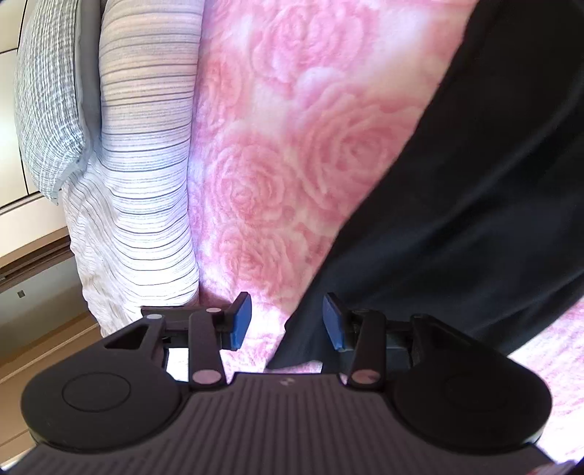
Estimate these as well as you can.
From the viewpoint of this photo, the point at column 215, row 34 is 228 millimeters away.
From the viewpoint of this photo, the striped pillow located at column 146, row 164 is 263 millimeters away.
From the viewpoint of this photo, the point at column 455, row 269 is 196 millimeters away.
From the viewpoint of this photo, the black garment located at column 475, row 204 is 169 millimeters away.
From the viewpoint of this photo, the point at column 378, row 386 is 62 millimeters away.
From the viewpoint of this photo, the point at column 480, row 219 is 170 millimeters away.
